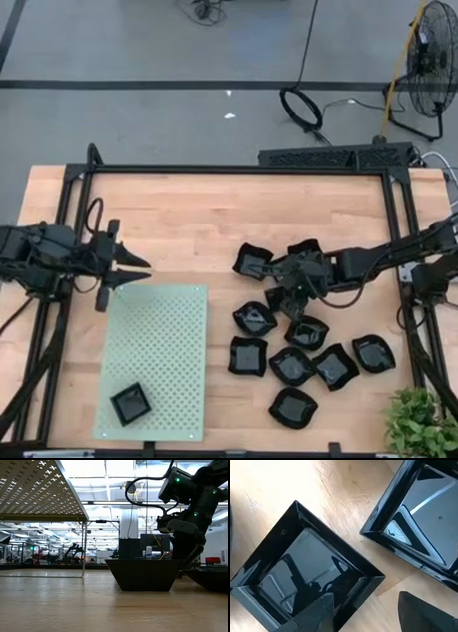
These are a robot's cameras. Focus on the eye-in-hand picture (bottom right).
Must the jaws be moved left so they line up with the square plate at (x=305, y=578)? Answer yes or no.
yes
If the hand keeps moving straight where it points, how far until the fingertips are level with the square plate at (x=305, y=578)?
1.6 centimeters
